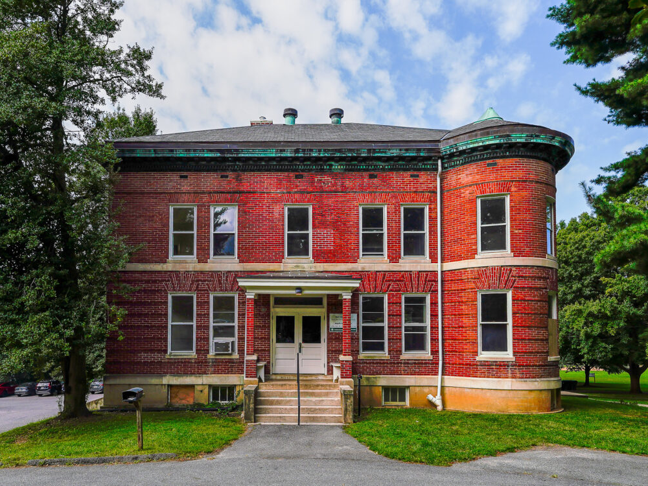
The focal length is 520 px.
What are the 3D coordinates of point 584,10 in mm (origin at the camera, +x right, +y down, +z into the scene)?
(6082, -5437, 12204)

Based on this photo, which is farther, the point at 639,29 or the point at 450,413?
the point at 450,413

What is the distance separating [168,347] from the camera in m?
15.8

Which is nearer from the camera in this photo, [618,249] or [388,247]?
[618,249]

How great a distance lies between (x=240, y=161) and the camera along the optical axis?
642 inches

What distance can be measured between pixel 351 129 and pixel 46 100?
10.8 metres

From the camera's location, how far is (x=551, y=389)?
1485cm

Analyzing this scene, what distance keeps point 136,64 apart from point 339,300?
9201 mm

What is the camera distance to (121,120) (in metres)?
28.4

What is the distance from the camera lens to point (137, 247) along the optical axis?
14.9m

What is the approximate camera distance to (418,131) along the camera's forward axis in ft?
61.0

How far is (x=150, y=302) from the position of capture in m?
15.9

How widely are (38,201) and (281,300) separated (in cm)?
739

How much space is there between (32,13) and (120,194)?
544 centimetres

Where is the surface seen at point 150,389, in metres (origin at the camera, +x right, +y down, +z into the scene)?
(-5.29, 4.46, 15.56)

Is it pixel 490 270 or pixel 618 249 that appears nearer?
pixel 618 249

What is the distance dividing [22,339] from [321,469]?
290 inches

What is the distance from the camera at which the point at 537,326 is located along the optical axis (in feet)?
48.5

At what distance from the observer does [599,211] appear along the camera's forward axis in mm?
12823

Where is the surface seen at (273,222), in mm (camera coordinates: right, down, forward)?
(-1610, -646, 16277)

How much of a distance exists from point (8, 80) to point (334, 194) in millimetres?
9276
